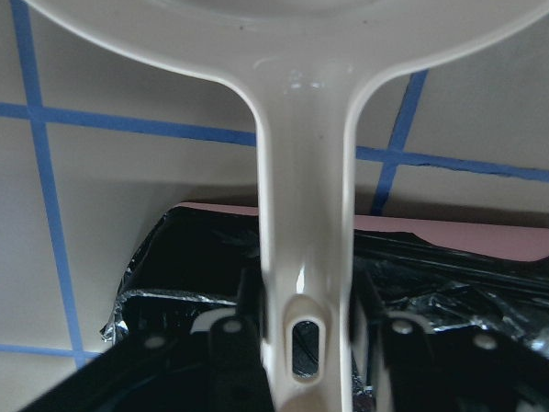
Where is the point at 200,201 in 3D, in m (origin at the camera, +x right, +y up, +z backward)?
(-0.052, 0.003, -0.300)

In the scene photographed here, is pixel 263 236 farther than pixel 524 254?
No

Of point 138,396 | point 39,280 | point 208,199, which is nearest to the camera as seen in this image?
point 138,396

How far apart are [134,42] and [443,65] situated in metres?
0.190

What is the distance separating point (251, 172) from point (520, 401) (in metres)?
0.220

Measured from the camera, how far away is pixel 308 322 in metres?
0.160

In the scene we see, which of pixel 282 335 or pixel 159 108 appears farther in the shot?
pixel 159 108

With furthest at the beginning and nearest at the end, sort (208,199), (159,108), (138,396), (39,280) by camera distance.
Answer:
(39,280)
(208,199)
(159,108)
(138,396)

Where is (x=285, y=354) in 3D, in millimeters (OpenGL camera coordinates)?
(4, -54, -154)

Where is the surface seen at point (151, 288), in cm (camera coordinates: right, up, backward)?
(-6.4, -4.3, -22.0)

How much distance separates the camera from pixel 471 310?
236 millimetres

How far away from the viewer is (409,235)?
0.281 meters

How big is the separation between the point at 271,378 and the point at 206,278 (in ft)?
0.277

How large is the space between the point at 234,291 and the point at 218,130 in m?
0.109

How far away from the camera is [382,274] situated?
0.808ft

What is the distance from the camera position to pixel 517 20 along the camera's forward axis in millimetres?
139

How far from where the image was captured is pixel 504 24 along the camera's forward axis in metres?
0.140

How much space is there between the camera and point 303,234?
0.510ft

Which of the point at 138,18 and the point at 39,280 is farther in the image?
the point at 39,280

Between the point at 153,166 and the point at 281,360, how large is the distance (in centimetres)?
17.7

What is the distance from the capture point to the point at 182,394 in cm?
10.0

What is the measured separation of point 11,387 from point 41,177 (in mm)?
226

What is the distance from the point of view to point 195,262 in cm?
23.7
